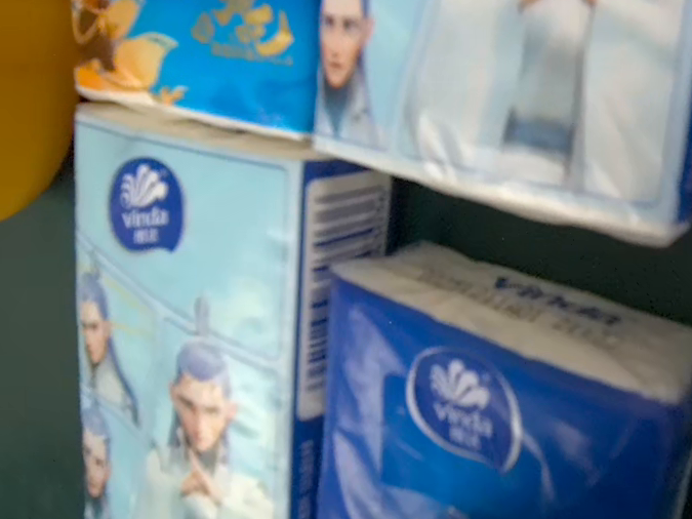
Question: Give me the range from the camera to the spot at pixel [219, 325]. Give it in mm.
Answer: 116 millimetres

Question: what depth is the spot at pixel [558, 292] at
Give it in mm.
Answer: 97 millimetres

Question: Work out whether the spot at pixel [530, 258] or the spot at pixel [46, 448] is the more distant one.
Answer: the spot at pixel [46, 448]

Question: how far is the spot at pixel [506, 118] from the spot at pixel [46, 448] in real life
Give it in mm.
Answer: 186 millimetres

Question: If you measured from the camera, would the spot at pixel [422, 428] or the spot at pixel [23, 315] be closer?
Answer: the spot at pixel [422, 428]

